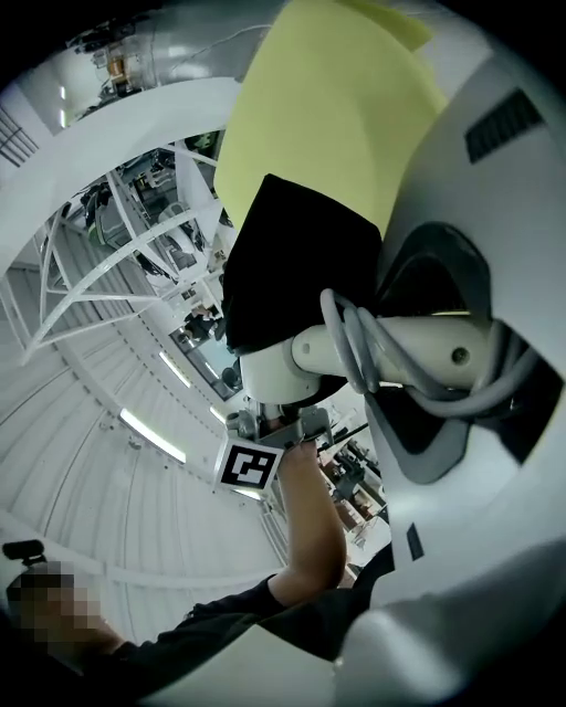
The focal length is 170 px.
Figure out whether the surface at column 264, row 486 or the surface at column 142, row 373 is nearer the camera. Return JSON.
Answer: {"answer": "surface at column 264, row 486"}
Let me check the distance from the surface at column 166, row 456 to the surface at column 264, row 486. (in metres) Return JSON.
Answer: {"answer_m": 3.26}
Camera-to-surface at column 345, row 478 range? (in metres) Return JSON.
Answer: {"answer_m": 2.56}
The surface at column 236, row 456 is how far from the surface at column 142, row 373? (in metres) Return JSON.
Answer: {"answer_m": 4.28}
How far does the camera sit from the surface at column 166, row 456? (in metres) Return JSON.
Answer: {"answer_m": 2.22}
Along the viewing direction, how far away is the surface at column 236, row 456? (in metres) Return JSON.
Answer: {"answer_m": 0.16}
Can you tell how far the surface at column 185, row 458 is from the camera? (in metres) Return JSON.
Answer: {"answer_m": 2.13}
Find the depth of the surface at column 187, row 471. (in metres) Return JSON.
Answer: {"answer_m": 2.45}
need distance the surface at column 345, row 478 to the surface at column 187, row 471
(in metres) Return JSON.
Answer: {"answer_m": 2.91}
